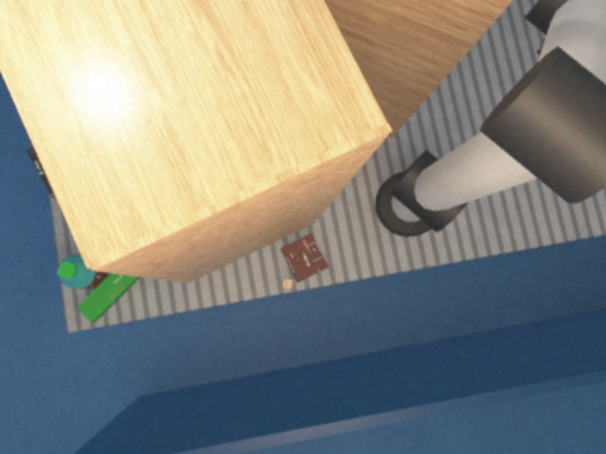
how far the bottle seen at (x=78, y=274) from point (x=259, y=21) About 27.5 inches.
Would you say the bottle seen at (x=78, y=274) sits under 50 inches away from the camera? Yes.
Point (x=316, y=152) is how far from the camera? About 20.9 inches.
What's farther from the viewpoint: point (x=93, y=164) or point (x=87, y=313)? Point (x=87, y=313).
